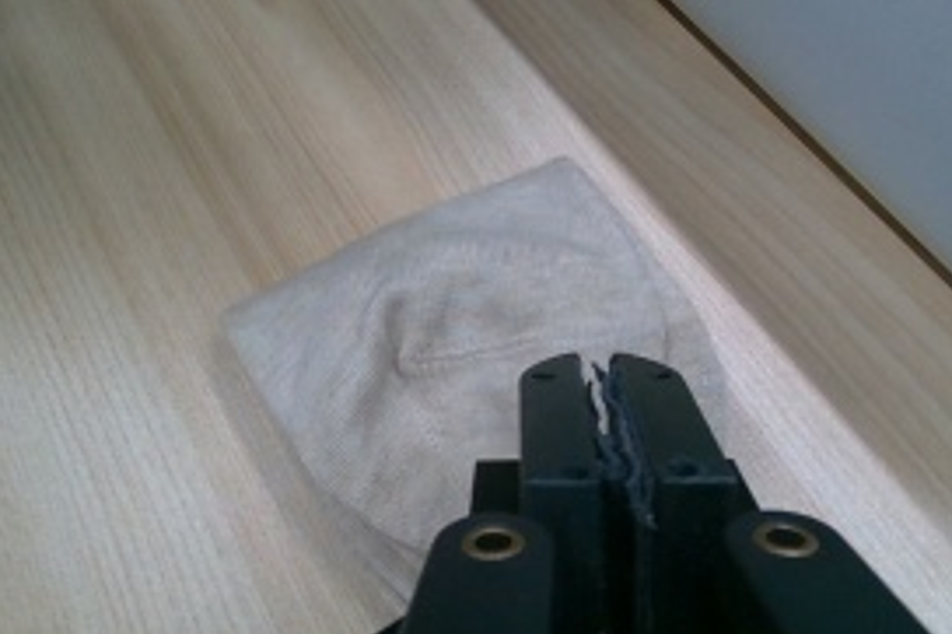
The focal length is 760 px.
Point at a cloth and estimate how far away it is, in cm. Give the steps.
Pixel: (439, 366)
Edge pixels: (287, 437), (680, 289)
Size in pixels = sqrt((680 - 287)^2 + (437 - 289)^2) = 420 px
Real size ≈ 9.1 cm
Depth = focal length * real size / size in pixels = 760 * 9.1 / 420 = 16.5 cm
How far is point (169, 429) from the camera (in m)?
0.160
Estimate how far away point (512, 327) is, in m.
0.162
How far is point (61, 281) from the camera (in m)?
0.174
